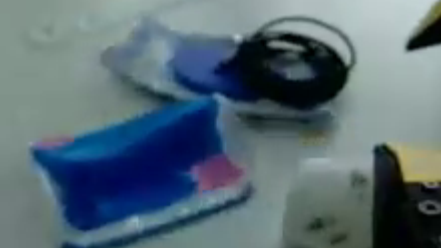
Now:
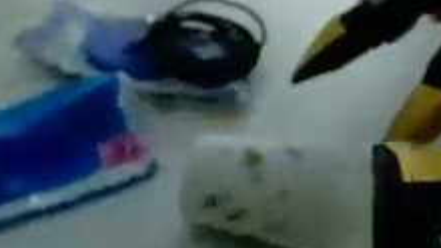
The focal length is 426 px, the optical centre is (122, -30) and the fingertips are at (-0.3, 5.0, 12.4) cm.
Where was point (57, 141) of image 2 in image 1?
[154, 163]
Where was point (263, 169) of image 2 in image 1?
[366, 191]
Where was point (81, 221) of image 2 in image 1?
[179, 244]
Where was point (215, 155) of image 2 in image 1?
[321, 178]
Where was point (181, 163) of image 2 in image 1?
[284, 186]
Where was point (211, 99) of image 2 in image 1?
[303, 120]
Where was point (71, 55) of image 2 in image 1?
[160, 74]
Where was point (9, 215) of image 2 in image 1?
[105, 238]
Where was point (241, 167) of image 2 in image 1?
[347, 190]
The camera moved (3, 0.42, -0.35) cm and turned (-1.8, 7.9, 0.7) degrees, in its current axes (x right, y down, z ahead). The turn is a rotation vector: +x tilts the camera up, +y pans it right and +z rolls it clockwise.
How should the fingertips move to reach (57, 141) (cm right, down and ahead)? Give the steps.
Same point in image 1: (154, 163)
Lens distortion: too large to triangulate
Depth by eye ≈ 26.4 cm
Right of the camera ≈ -4.3 cm
Down from the camera ≈ 11.3 cm
Offset = (right, down, depth) − fingertips = (-4.3, 11.3, 26.4) − (-0.3, 5.0, 12.4) = (-4.0, 6.3, 14.0) cm
Between the fingers? no
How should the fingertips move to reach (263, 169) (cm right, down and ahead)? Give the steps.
Same point in image 1: (366, 191)
Lens distortion: too large to triangulate
Depth by eye ≈ 18.5 cm
Right of the camera ≈ 7.0 cm
Down from the camera ≈ 9.8 cm
Offset = (right, down, depth) − fingertips = (7.0, 9.8, 18.5) − (-0.3, 5.0, 12.4) = (7.3, 4.8, 6.1) cm
Between the fingers? no
